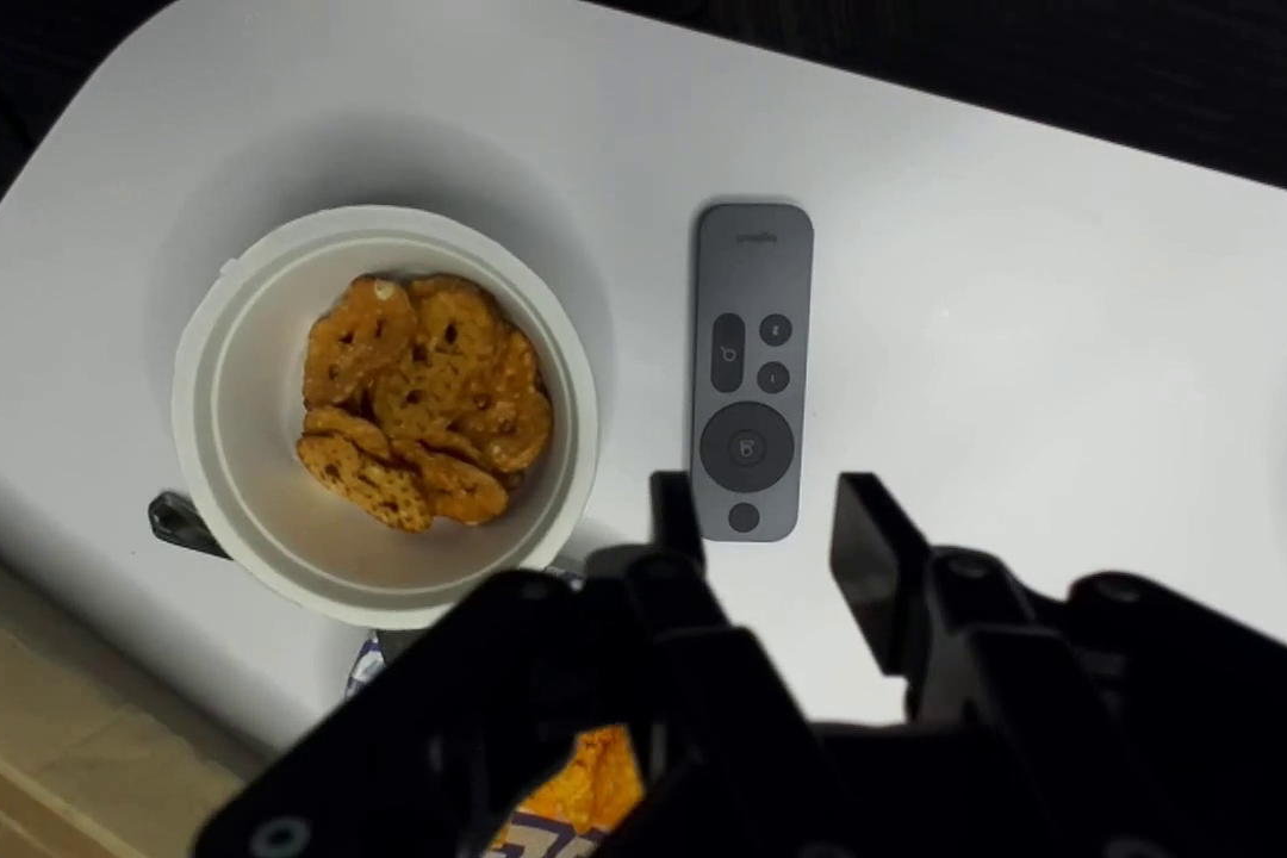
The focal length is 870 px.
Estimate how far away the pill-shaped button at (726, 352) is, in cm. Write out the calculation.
Real size ≈ 3.2 cm
Edges: (725, 391), (729, 313)
Apparent size = √((729 − 725)² + (391 − 313)²) = 78 px
Distance from the camera = focal length × real size / apparent size = 870 × 3.2 / 78 = 35.7 cm
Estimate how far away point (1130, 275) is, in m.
0.356
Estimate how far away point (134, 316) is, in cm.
37.0
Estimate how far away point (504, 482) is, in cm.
36.0
